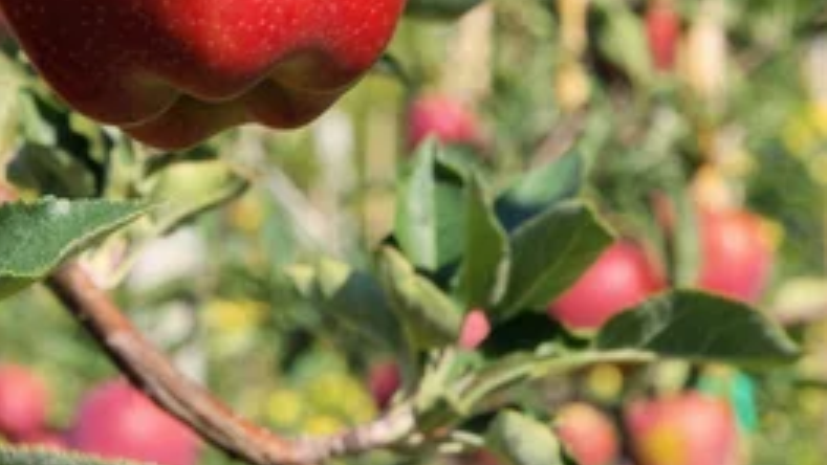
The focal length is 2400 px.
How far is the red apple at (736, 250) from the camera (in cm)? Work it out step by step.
Endpoints: (735, 207), (735, 300)
Real span ≈ 8.8 cm
Span in the image = 300 - 207 = 93 px
Depth = focal length × real span / span in the image = 2400 × 8.8 / 93 = 227.1 cm
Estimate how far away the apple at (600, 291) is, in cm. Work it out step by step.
Endpoints: (568, 329), (647, 250)
Real span ≈ 9.8 cm
Span in the image = √((647 - 568)² + (329 - 250)²) = 112 px
Depth = focal length × real span / span in the image = 2400 × 9.8 / 112 = 210.0 cm
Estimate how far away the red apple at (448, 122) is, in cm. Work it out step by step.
Endpoints: (406, 123), (479, 123)
Real span ≈ 8.3 cm
Span in the image = 479 - 406 = 73 px
Depth = focal length × real span / span in the image = 2400 × 8.3 / 73 = 272.9 cm
